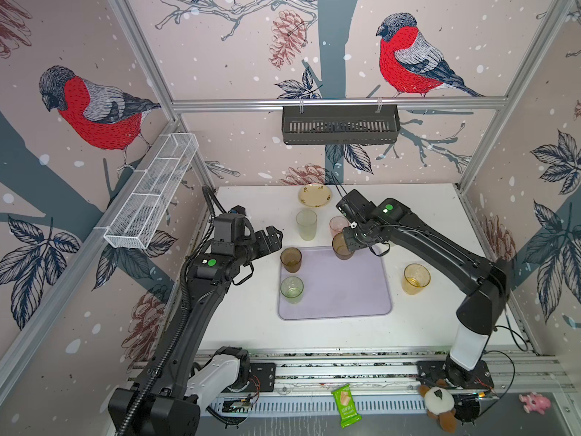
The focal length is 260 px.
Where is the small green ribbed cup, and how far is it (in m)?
(291, 286), 0.907 m
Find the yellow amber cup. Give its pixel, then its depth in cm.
(415, 278), 92.9 cm
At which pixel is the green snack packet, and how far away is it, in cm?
(344, 397), 70.1 cm
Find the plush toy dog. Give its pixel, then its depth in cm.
(439, 402), 68.0 cm
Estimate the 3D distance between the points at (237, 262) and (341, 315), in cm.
44.0
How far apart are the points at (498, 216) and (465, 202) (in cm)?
22.4
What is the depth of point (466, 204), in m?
1.225
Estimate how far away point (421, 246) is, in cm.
50.9
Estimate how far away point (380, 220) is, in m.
0.544
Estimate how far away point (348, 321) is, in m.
0.846
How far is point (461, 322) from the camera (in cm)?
51.8
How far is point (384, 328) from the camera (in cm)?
84.2
